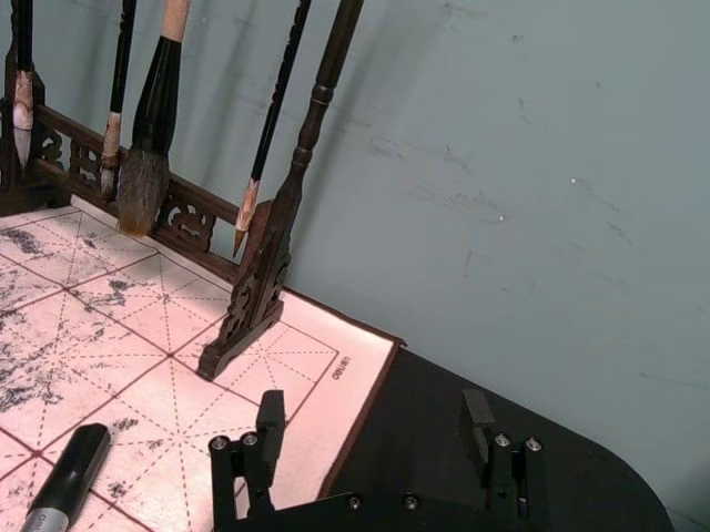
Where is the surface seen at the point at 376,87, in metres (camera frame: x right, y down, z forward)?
(0.021, -0.152, 0.368)

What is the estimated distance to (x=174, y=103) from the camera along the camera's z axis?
0.959ft

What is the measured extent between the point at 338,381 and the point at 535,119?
26.1 cm

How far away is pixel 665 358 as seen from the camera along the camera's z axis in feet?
1.234

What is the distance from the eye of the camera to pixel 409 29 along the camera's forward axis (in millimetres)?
346

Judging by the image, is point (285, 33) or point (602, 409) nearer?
point (285, 33)

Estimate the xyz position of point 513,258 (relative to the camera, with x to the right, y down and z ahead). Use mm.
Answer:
(142, -6, 384)

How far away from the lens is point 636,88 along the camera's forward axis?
316 mm

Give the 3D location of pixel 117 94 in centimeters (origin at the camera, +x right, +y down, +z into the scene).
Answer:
(-16.6, -12.1, 30.6)

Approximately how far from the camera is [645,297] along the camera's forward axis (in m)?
0.363

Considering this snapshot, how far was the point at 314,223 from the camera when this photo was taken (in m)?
0.428

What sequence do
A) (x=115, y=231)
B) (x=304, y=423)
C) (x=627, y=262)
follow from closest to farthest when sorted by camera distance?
1. (x=304, y=423)
2. (x=627, y=262)
3. (x=115, y=231)

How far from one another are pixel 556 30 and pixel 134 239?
0.408 m

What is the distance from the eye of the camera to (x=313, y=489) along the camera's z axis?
0.864 ft

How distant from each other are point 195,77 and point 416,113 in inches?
8.41

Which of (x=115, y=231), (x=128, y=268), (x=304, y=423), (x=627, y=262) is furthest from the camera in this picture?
(x=115, y=231)

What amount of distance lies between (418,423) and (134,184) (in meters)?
0.274

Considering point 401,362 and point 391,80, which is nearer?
point 391,80

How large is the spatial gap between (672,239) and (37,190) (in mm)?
551

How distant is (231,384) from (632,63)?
1.214ft

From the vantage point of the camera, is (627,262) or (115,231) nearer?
(627,262)

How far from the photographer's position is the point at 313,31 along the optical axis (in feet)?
1.207

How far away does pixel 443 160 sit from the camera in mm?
373
